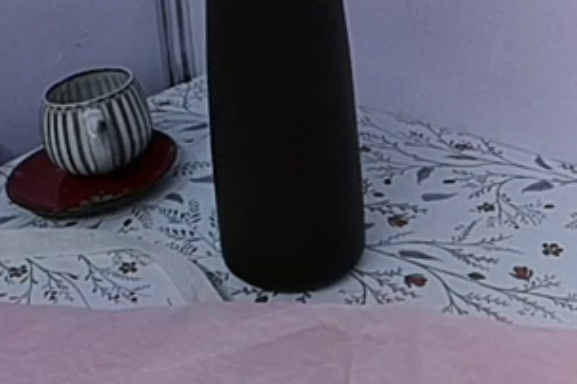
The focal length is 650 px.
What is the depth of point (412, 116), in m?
0.65
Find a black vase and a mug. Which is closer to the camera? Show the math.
Black vase: at (282, 99), depth ≈ 34.6 cm
Mug: at (96, 111), depth ≈ 48.6 cm
Compare the depths: 34.6 < 48.6
Closer: black vase
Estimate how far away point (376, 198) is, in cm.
51.5
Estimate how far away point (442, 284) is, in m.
0.42
